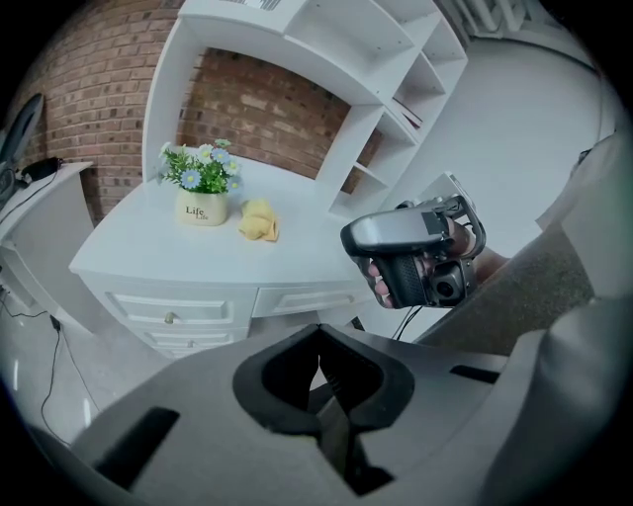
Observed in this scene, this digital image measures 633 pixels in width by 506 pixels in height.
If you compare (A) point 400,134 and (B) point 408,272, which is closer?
(B) point 408,272

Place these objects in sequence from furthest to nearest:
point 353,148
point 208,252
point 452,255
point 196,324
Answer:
point 353,148 → point 196,324 → point 208,252 → point 452,255

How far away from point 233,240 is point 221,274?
0.097 meters

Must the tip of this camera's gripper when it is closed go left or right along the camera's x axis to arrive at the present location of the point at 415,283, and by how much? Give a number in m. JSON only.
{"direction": "right", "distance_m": 0.089}

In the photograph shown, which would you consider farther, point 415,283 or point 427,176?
point 427,176

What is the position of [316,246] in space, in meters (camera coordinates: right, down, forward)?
(-0.007, -0.017, 0.444)

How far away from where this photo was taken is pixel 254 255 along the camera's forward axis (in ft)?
1.017

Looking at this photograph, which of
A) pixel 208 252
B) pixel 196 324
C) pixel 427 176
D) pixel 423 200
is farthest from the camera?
pixel 427 176

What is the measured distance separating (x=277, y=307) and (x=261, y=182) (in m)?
0.546

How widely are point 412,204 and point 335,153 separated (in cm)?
61.6

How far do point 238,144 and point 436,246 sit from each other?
837 millimetres

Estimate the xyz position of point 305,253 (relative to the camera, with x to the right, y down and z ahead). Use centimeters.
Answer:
(-3.5, 0.3, 39.6)

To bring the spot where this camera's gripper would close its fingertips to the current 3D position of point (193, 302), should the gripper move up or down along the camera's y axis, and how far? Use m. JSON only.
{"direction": "down", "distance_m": 0.049}

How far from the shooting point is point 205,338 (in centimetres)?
37.9

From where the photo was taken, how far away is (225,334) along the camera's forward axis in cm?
39.7

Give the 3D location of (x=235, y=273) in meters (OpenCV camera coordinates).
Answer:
(-0.154, 0.039, 0.258)

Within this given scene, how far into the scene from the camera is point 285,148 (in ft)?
2.190

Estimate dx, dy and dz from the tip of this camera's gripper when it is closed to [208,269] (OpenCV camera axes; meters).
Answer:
(-0.206, -0.023, 0.123)

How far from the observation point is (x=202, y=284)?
0.217 meters

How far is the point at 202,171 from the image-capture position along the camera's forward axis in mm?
217

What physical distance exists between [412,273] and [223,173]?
34.2 cm

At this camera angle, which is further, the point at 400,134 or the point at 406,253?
the point at 400,134

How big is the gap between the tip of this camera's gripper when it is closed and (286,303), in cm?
28.5

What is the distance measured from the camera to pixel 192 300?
23.7 centimetres

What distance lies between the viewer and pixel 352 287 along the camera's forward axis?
441 millimetres

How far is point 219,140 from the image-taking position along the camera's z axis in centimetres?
25.8

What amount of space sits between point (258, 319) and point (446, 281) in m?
1.083
